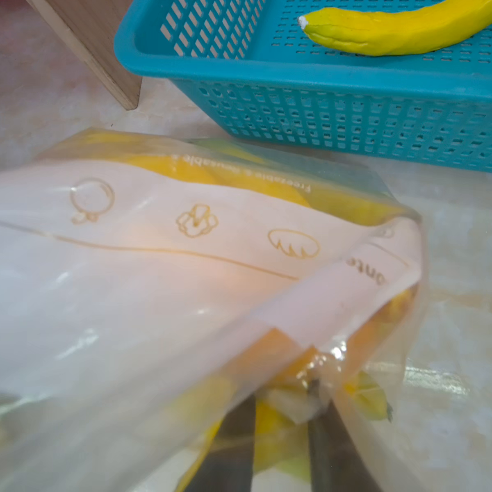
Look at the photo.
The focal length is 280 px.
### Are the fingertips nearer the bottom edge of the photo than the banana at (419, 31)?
Yes.

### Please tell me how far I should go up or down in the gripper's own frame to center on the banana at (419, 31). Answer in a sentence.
In the gripper's frame, the vertical correction needed to align with the banana at (419, 31) is 5.1 inches up.

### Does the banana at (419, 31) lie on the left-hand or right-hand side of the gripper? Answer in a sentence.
With the gripper as reference, the banana at (419, 31) sits to the right.

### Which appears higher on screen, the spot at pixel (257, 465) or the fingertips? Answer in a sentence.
The fingertips are higher in the image.

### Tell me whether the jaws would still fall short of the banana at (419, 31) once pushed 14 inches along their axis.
No.

